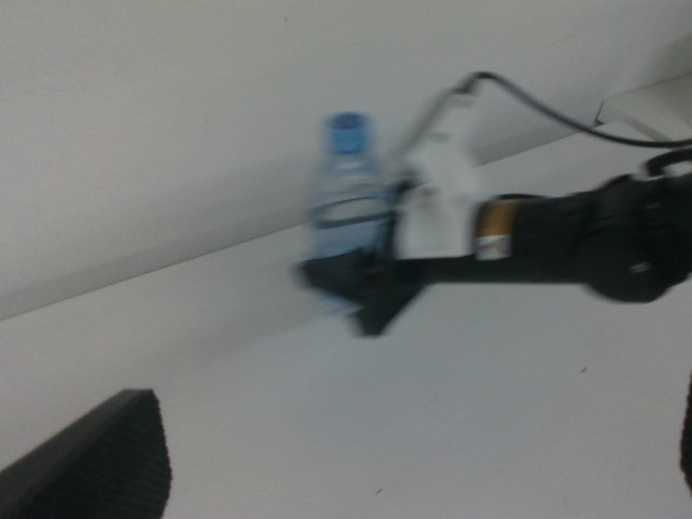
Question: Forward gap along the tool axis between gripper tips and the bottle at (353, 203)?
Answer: 34.2cm in the pointing direction.

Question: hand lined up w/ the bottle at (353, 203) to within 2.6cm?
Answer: No.

